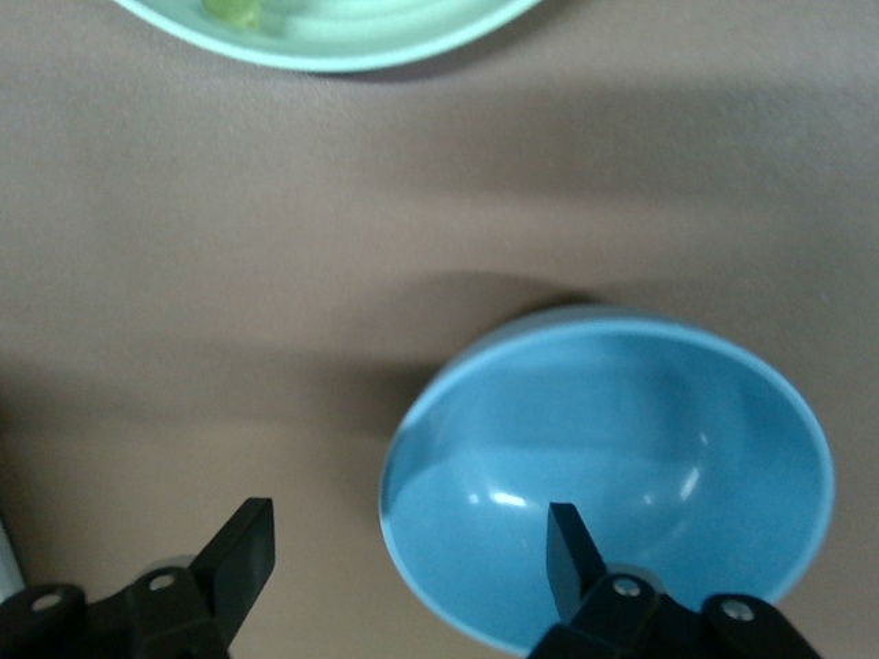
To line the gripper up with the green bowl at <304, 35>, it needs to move 2.9 cm to the left.
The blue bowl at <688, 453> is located 11.2 cm from the end effector's fingertips.
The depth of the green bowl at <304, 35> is 14.9 cm.
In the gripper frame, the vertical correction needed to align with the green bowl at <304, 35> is 14.8 cm up.
